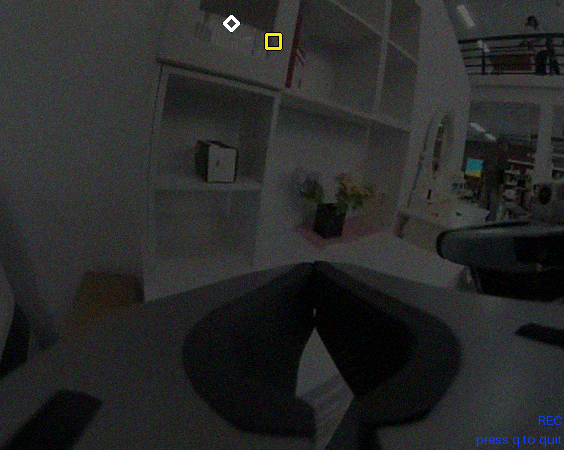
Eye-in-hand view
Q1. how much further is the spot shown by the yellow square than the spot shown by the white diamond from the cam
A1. Roughly 5.7 cm

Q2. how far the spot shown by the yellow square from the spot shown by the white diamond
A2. Roughly 11.1 cm

